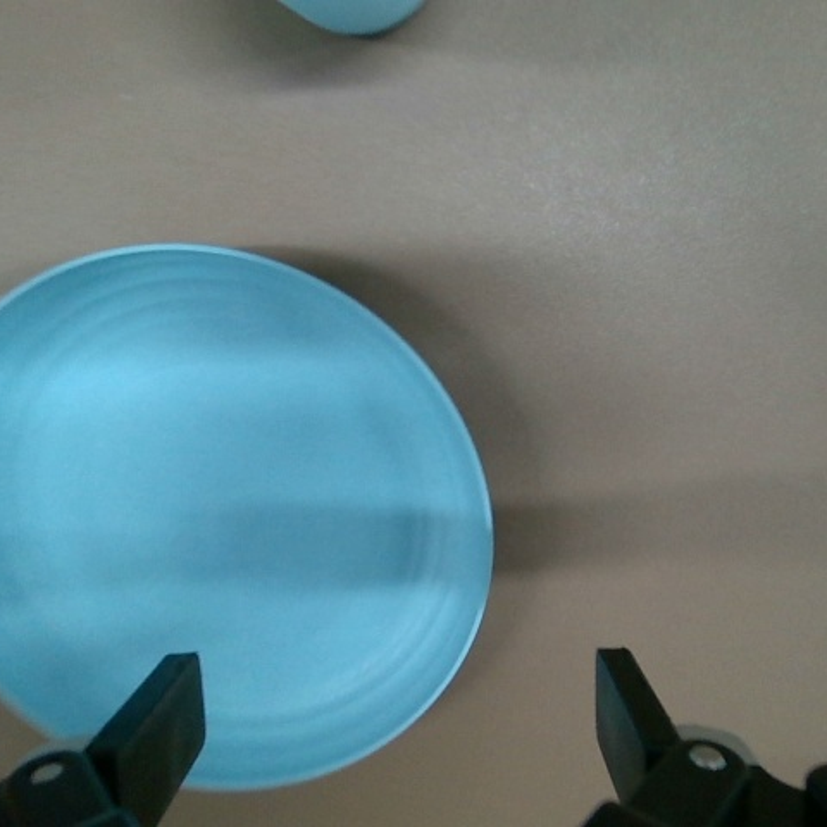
from the fingertips, is the light blue plate at pixel (x=178, y=448) under 9 cm away
Reply YES or NO. NO
